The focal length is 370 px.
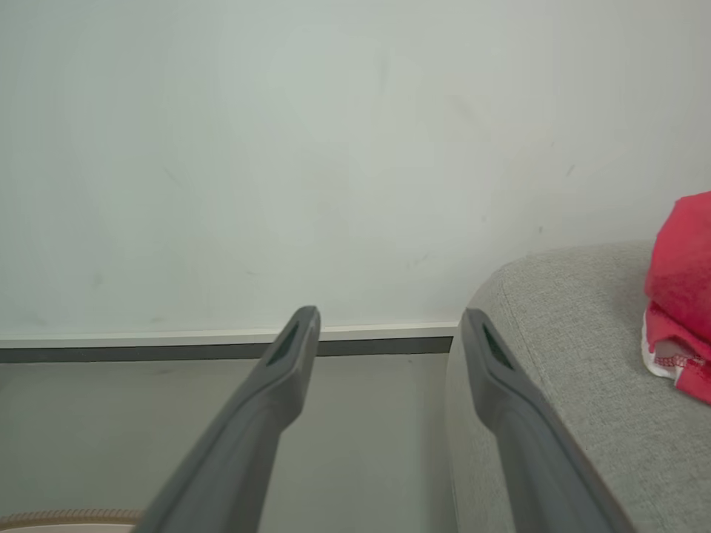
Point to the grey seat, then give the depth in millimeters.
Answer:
(589, 355), 201 millimeters

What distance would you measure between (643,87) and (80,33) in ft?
2.377

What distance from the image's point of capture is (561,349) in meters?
0.216

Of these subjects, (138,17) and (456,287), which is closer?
(138,17)

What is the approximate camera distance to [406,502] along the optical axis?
0.452m

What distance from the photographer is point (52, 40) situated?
1.636ft

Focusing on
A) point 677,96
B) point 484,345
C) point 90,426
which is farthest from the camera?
point 90,426

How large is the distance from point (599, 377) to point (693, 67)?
48.8 centimetres

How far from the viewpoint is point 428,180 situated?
52.9cm

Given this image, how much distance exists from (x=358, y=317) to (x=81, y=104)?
1.676 feet

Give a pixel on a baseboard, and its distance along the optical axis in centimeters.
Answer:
[180,340], 71.9 centimeters

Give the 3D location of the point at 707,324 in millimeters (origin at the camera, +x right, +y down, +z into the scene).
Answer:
(176, 28, 156)

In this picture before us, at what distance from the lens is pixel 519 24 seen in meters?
0.425

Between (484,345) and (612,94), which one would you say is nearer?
(484,345)

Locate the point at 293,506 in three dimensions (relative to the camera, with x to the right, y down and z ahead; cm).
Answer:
(-8.6, 32.6, 47.1)

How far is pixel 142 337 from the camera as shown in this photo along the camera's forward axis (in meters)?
0.726

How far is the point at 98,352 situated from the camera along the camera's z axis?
2.506 feet

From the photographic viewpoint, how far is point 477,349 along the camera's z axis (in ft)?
0.284

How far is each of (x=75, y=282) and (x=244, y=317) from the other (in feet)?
1.001
